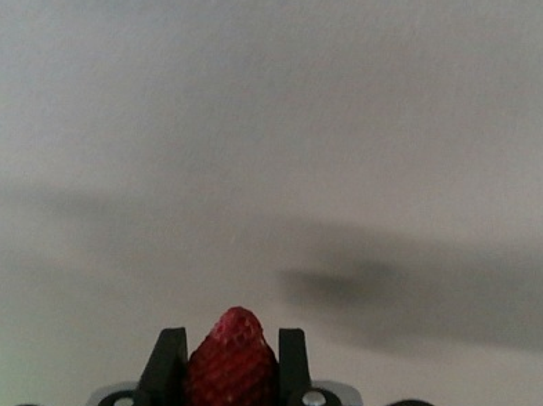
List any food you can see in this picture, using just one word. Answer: Strawberry
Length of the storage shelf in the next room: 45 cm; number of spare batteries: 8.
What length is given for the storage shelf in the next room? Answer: The storage shelf's length is given as 45 cm.
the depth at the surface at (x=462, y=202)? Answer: Depth: 15.5 centimetres.
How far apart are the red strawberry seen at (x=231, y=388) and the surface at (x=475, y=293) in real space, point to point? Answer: I'd say 8.2 centimetres.
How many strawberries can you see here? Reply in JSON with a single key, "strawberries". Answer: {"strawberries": 1}
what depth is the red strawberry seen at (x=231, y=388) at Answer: It's about 14.0 centimetres away.
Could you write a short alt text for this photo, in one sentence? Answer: A black gripper holds a red strawberry in front of a plain, pale surface with soft shadows.
